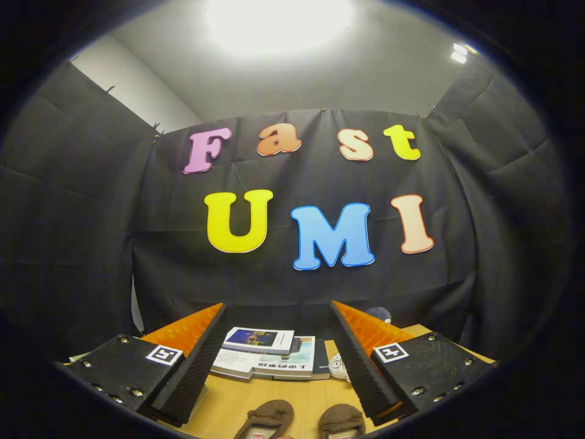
[request] From where this photo was taken, how far away is the spot at 394,338? I need it in metres.
[reply] 0.082 m
[request] How far does the camera sit from the spot at 371,147? I need it in metres.
[reply] 0.941 m
[request] Tell which is farther away: the spot at 323,90 or the spot at 207,203.
[reply] the spot at 323,90
[request] Guess how far the spot at 314,234 is from the lens. I need it in metres.
[reply] 0.855 m
[request] Tell me how far into the scene the spot at 443,244 sits, measured from the camera. I need it in metres.
[reply] 0.757 m
